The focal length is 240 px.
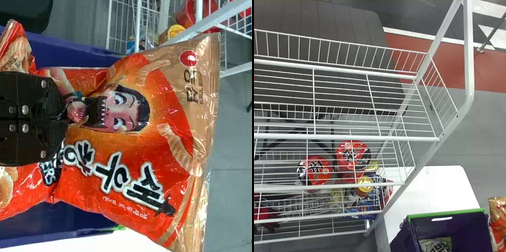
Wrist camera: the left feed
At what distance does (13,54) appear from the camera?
178 mm

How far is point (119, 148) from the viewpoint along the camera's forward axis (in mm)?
172

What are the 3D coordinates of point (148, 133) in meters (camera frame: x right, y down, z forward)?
(0.015, 0.005, 0.162)

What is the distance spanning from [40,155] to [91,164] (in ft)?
0.144

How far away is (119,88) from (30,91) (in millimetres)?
55

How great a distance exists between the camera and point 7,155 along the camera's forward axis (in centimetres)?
12.9

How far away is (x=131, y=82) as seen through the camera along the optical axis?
164mm

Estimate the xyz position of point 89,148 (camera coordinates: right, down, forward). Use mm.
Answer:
(-27, 17, 182)

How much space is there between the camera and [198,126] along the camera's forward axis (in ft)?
0.505

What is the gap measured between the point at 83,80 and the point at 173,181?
0.338 ft

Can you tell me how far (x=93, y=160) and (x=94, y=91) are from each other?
53 millimetres

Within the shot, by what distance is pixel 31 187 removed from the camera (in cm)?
18.8

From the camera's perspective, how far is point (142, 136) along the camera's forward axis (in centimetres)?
16.4

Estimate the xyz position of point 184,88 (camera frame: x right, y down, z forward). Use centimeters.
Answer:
(3.9, -2.5, 15.8)

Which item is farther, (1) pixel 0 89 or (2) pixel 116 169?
(2) pixel 116 169

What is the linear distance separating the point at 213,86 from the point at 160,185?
78 millimetres

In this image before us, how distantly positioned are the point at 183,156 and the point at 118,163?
0.047 metres

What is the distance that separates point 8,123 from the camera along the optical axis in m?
0.126

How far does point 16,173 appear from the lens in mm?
180

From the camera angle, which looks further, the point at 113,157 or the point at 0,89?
the point at 113,157
